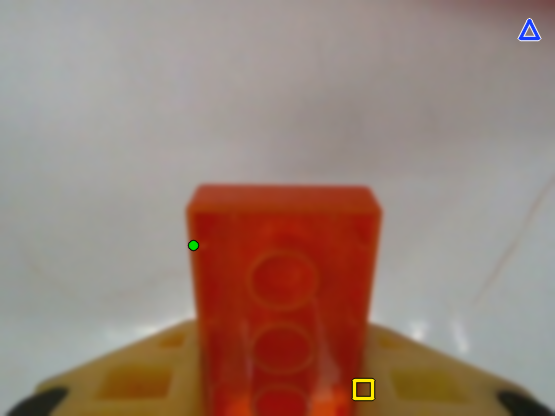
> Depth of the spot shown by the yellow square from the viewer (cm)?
The depth of the spot shown by the yellow square is 7.0 centimetres.
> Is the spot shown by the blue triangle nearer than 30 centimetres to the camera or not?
yes
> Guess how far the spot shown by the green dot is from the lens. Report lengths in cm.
The camera depth at the spot shown by the green dot is 6.9 centimetres.
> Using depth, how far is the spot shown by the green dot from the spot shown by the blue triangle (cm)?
The distance separating the spot shown by the green dot and the spot shown by the blue triangle is roughly 14.6 centimetres.
